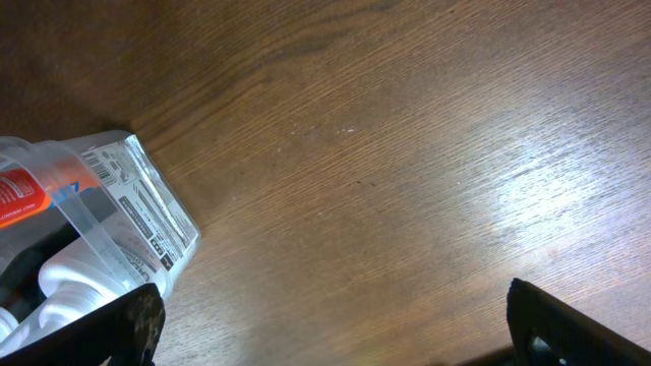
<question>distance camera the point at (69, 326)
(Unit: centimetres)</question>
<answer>6.5 centimetres</answer>
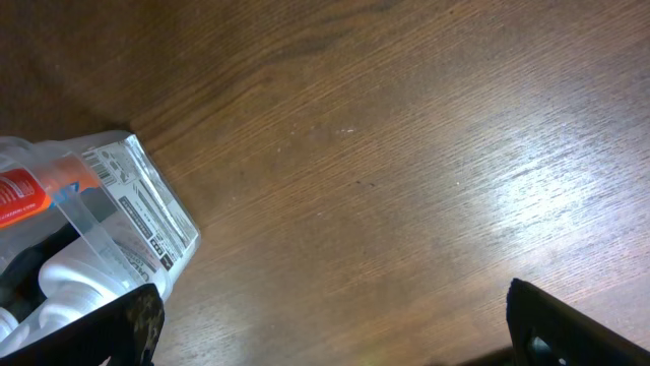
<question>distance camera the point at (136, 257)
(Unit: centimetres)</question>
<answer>19.3 centimetres</answer>
